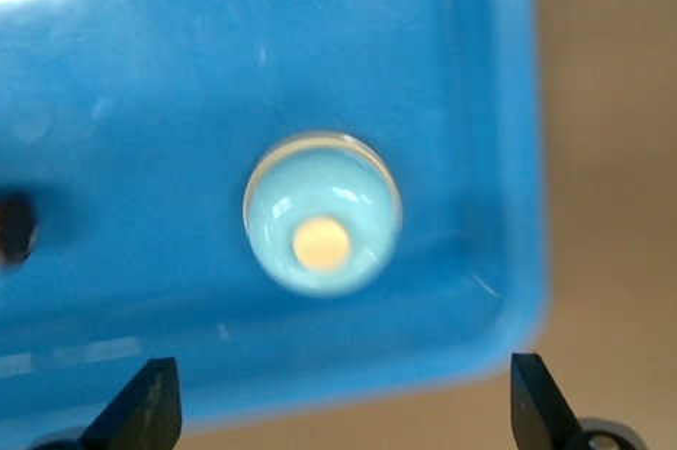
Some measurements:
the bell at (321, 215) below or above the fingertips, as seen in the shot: above
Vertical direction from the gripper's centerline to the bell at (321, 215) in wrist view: up
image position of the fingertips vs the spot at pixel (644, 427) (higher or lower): higher
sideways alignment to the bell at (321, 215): left: 1.1 cm
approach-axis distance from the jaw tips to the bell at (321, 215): 4.9 cm
